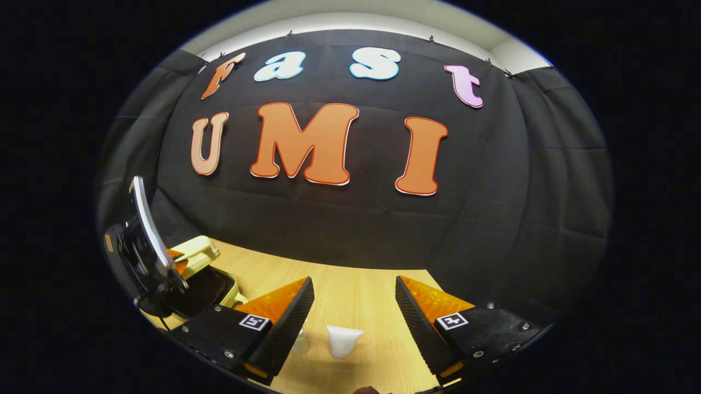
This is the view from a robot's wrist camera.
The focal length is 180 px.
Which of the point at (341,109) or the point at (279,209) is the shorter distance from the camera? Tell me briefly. Closer: the point at (341,109)
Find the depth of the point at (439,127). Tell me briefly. The point at (439,127) sits about 50.5 centimeters away.
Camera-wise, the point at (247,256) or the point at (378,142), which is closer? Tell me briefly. Pretty sure it's the point at (378,142).
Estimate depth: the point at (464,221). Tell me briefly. It's about 59.6 centimeters away.
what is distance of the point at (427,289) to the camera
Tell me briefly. Close to 11.0 centimeters.
